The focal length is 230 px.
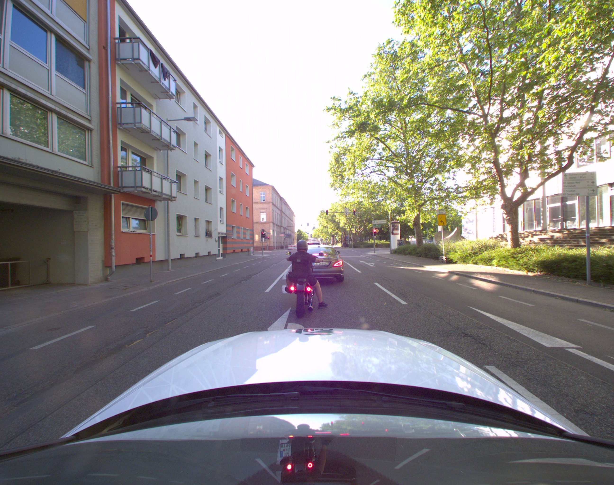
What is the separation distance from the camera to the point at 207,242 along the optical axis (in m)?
18.2

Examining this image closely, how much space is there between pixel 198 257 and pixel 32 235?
856cm

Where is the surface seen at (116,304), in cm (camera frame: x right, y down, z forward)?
(-547, 175, 645)

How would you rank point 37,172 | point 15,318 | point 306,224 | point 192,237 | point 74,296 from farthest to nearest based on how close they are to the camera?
point 306,224 → point 192,237 → point 74,296 → point 37,172 → point 15,318

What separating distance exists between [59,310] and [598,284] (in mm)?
15282

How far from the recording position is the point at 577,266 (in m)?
7.77

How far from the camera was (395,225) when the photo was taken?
104 feet

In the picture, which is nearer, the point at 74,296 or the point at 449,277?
the point at 74,296

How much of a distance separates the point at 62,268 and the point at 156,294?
4986 mm

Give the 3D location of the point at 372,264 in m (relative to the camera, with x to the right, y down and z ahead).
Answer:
(4.13, 1.56, 15.58)

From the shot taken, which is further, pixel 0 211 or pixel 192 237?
pixel 192 237

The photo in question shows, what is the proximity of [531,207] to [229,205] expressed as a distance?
33741mm

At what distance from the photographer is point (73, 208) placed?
8.85 meters

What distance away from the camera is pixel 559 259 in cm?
845

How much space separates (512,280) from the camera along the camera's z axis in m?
8.40

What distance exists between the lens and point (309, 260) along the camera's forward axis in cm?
503

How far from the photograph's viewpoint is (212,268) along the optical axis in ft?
47.7

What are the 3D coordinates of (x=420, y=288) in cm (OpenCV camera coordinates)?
(358, 153, 752)

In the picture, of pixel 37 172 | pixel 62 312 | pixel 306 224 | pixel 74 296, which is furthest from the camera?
pixel 306 224

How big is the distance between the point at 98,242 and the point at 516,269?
17593mm

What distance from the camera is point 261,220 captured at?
4910 cm

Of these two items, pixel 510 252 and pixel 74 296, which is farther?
pixel 510 252

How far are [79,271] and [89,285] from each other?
69 centimetres
